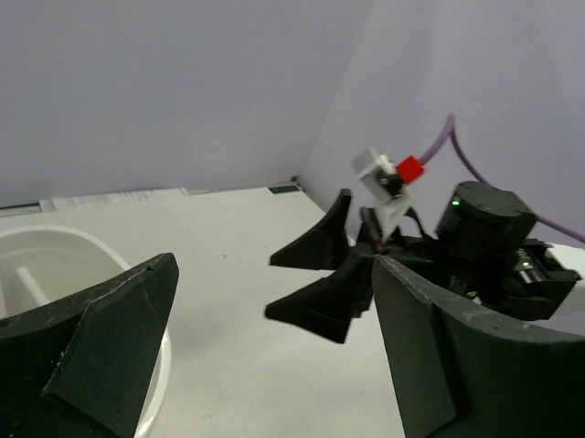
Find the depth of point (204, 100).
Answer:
That's 80.0 centimeters.
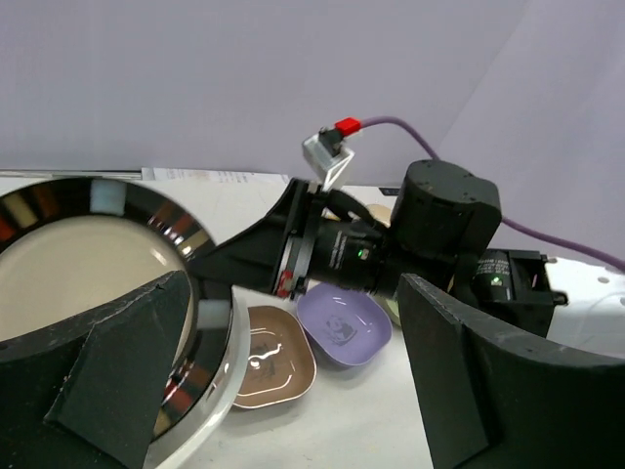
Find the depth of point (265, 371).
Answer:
That's 52.9 centimeters.
